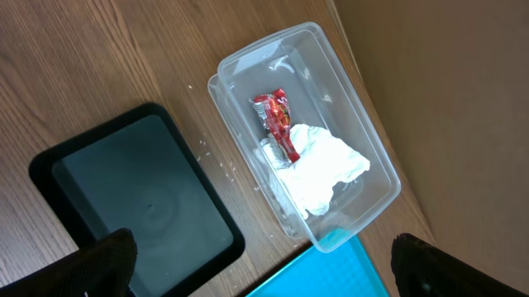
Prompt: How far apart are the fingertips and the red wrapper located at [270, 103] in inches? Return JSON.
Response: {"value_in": 15.4}

